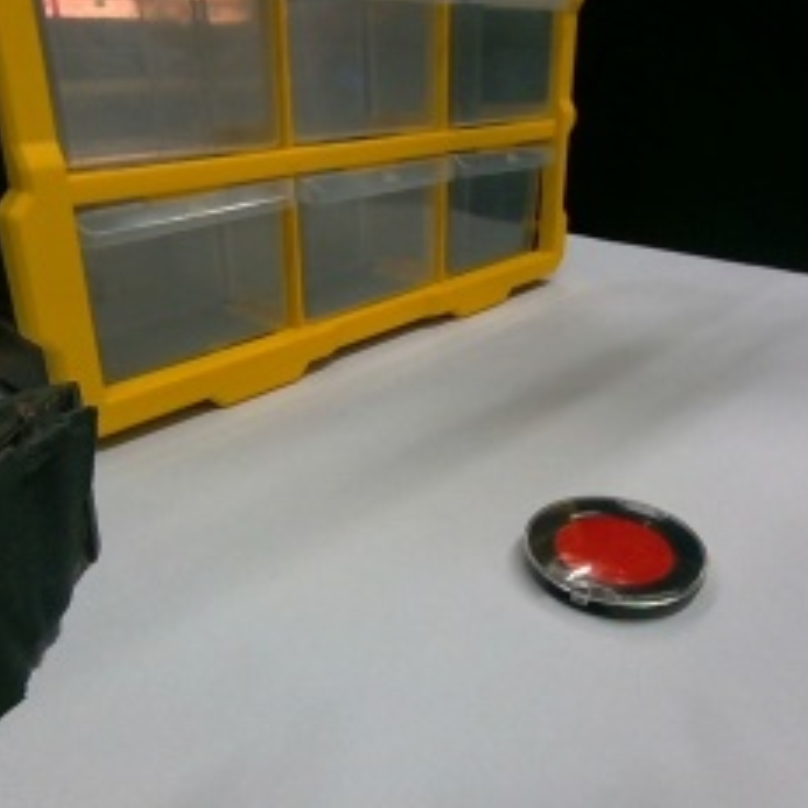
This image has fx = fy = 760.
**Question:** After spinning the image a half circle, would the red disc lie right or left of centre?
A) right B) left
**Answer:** B) left

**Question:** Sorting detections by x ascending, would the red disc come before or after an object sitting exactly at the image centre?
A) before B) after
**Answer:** B) after

